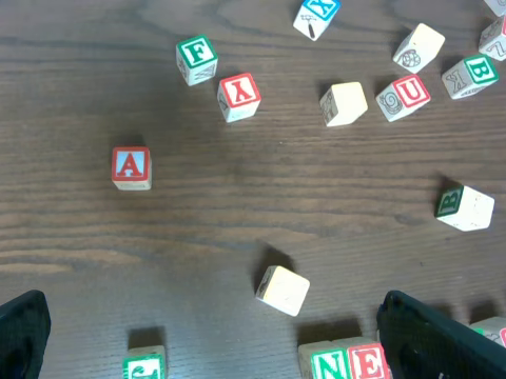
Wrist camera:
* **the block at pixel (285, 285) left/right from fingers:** Right 5.9cm.
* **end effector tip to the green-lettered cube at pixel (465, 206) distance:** 30.9cm.
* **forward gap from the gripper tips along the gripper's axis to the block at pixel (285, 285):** 14.0cm.
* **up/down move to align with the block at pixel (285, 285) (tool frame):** Down 11.7cm.
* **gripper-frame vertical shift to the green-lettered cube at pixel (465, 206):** Down 7.5cm.
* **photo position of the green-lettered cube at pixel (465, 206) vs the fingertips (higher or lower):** Higher.
